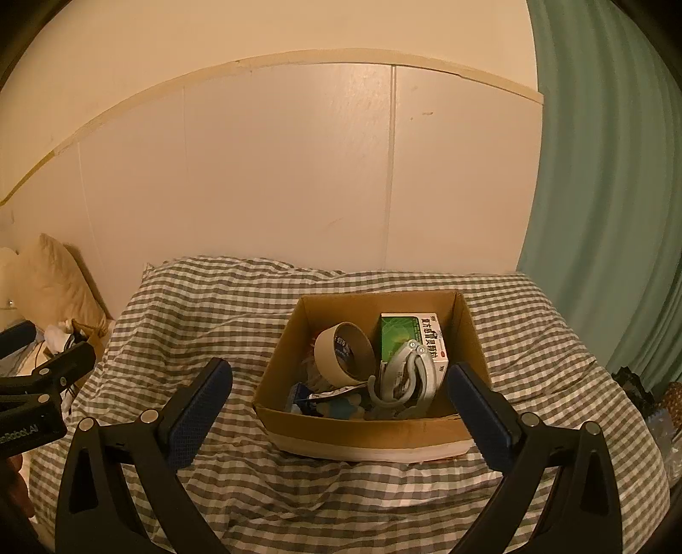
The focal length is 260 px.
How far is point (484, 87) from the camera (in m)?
0.327
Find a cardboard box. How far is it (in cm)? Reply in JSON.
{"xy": [439, 435], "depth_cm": 18.7}
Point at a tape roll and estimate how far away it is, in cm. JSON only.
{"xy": [358, 368], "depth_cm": 33.2}
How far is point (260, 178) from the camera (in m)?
0.436
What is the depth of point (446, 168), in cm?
41.9
